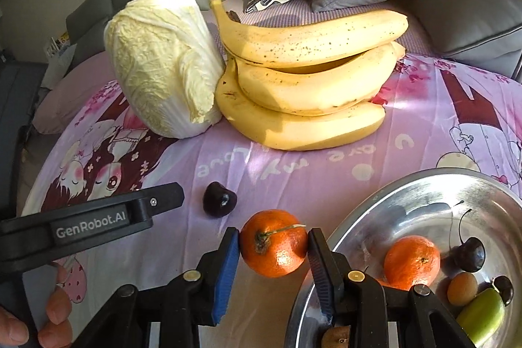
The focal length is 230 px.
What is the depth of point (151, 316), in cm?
6.3
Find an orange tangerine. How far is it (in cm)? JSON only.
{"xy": [274, 243], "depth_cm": 10.5}
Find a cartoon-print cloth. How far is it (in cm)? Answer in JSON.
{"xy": [450, 121], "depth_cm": 19.2}
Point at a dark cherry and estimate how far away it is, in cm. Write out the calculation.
Position in the image: (219, 200)
Edges: (204, 193), (232, 210)
Size in pixels = sqrt((232 - 204)^2 + (210 - 193)^2) = 33 px
Physical size: about 2.8 cm
Depth = focal length * physical size / size in pixels = 230 * 2.8 / 33 = 19.5 cm
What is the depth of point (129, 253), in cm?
19.1
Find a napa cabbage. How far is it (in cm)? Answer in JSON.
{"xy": [164, 62], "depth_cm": 14.9}
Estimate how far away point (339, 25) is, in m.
0.15
